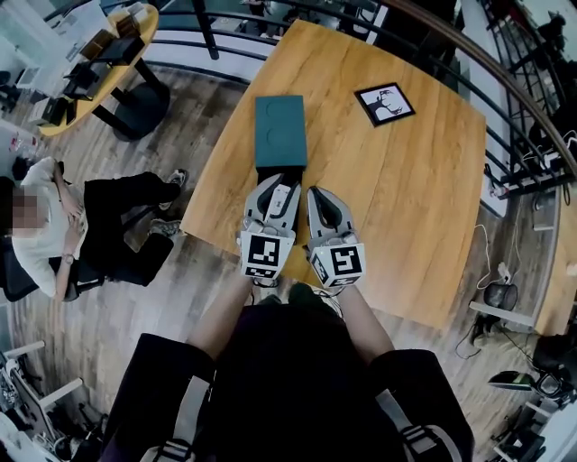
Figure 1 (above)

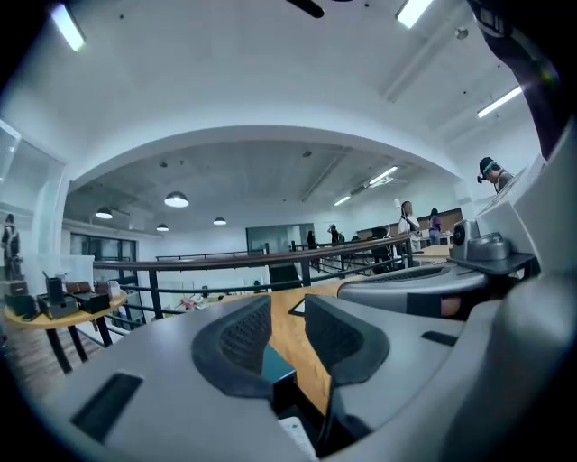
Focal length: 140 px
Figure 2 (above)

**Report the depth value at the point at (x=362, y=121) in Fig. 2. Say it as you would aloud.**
one hundred fifty-five centimetres

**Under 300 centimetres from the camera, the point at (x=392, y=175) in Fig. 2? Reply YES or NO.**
NO

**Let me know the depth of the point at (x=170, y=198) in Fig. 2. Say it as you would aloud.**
two hundred forty-nine centimetres

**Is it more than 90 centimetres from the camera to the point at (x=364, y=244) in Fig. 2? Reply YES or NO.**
YES

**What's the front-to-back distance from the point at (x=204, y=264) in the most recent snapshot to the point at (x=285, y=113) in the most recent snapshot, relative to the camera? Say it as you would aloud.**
thirty-four centimetres

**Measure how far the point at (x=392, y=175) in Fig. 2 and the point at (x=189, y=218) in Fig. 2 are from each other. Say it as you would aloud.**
nine hundred forty-two centimetres

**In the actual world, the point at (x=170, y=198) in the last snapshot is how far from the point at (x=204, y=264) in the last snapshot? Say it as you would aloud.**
two hundred sixty-eight centimetres

